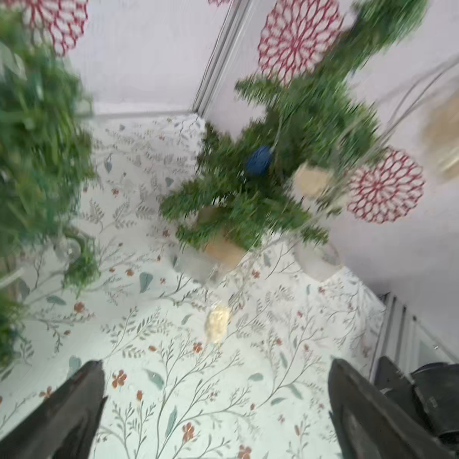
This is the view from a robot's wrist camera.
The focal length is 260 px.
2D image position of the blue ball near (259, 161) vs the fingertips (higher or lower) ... higher
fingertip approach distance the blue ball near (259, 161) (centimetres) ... 24
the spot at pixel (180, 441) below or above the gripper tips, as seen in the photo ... below
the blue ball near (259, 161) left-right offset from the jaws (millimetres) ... 42 to the right
